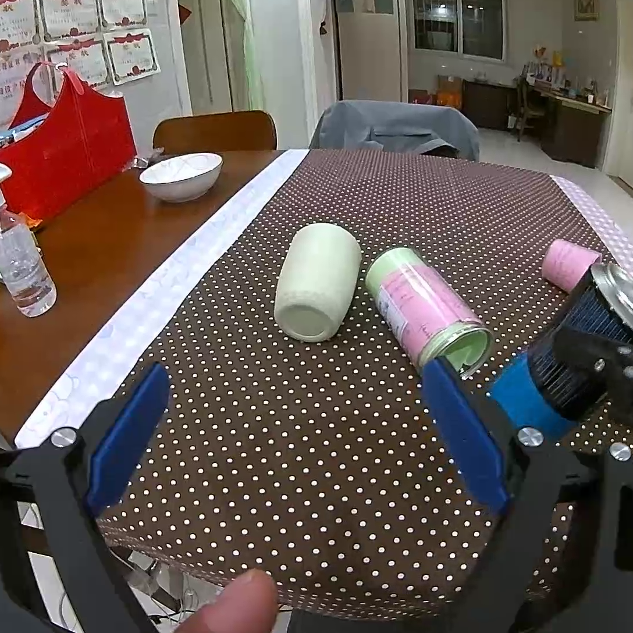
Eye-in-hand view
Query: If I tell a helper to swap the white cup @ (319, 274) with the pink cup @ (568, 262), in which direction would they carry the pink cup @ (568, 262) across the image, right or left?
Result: left
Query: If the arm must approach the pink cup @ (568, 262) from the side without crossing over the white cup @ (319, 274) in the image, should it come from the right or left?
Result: right
